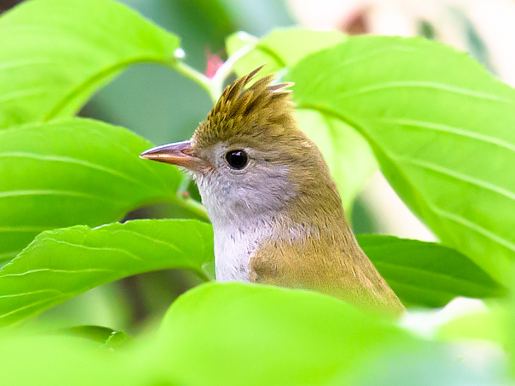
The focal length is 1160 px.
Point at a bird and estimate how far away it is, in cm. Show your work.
Position in the image: (275, 199)
Opposite edges: (211, 110), (391, 315)
Size in the image = √((391 - 211)² + (315 - 110)²) = 273 px
True size ≈ 4.6 cm
Depth = focal length · true size / size in the image = 1160 · 4.6 / 273 = 19.5 cm
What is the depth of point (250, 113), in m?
0.192
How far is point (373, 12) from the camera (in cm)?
26.6
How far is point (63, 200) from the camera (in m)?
0.145
